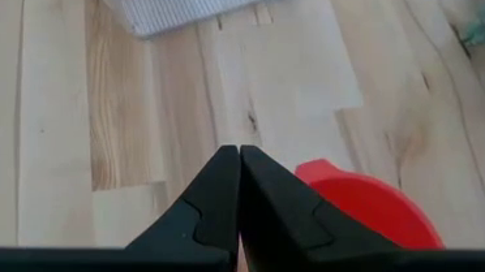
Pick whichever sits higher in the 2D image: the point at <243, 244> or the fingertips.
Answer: the fingertips
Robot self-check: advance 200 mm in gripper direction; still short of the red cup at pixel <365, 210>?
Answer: no
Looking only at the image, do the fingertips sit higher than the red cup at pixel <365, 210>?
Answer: yes
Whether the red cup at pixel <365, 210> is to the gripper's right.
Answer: yes
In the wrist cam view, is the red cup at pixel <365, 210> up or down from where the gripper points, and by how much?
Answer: down by 69 mm
